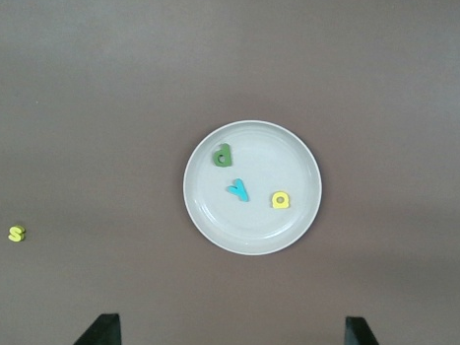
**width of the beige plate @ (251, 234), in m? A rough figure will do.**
Maybe 0.20 metres.

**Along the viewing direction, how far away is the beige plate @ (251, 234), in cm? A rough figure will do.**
Close to 58 centimetres.

